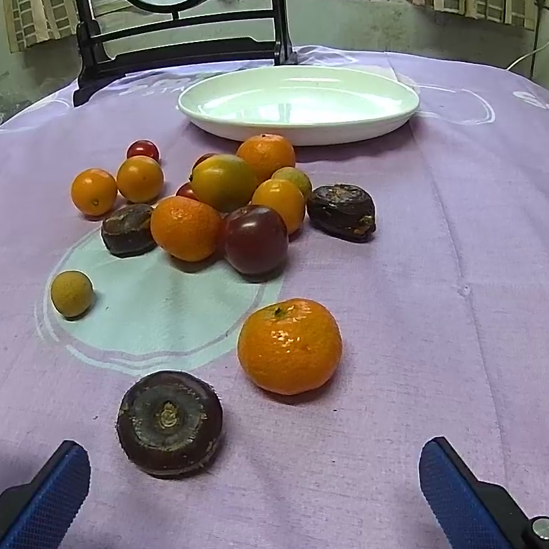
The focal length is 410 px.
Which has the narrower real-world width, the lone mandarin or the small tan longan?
the small tan longan
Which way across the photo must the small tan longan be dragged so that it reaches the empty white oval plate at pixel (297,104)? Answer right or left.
right
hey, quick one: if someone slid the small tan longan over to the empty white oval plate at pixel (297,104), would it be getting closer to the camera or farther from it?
farther
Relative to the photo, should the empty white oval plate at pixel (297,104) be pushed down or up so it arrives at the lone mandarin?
down
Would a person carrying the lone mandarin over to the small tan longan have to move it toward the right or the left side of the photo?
left
